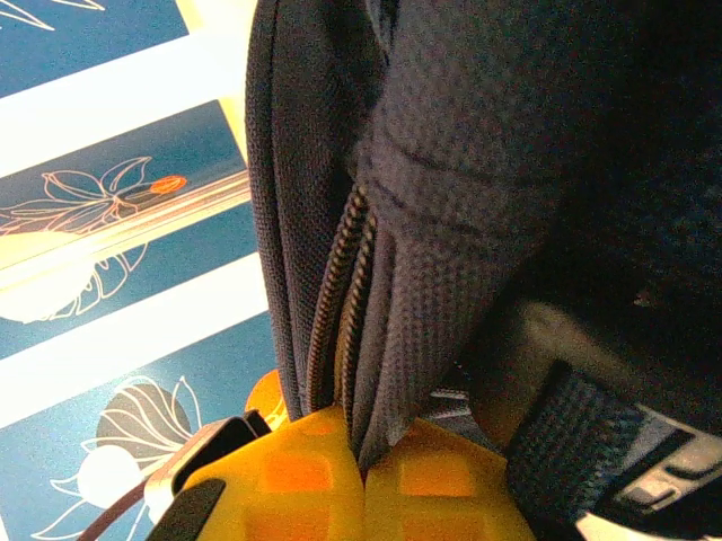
How far away from the viewer does the spot at pixel column 52, row 418 sit? Use centimetres.
Answer: About 75.4 cm
Give an estimate of the distance between the spot at pixel column 52, row 418 and the spot at pixel column 87, row 79. Use centimetres.
Answer: About 60.3 cm
From where this photo was taken, how far away is the spot at pixel column 76, row 161? Use centimetres.
Answer: About 55.9 cm
Can you see whether the spot at pixel column 87, row 79 or the spot at pixel column 363, row 400 is farther from the camera?
Answer: The spot at pixel column 87, row 79
Estimate the camera's range to the spot at pixel column 158, row 32. Use centimetres.
Answer: About 42.0 cm
